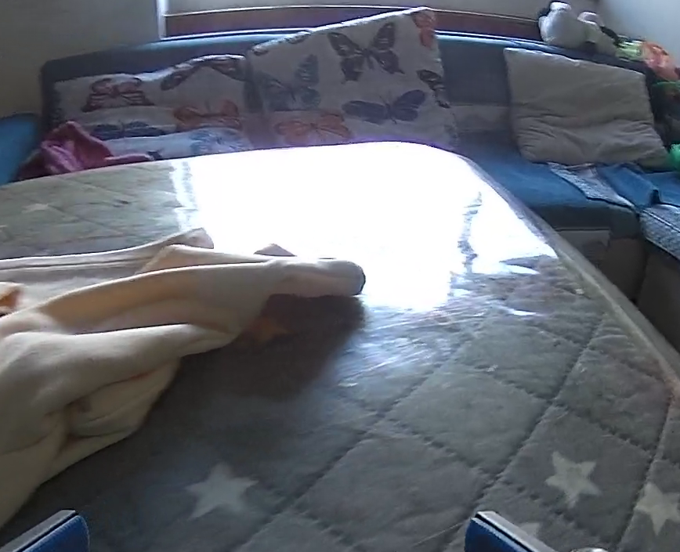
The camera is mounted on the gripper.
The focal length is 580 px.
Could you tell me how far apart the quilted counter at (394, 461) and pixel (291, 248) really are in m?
0.192 m
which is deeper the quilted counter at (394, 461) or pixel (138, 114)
pixel (138, 114)
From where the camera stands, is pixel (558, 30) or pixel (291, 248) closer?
pixel (291, 248)
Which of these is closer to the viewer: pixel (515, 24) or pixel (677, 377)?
pixel (677, 377)
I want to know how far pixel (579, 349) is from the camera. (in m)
0.276 m
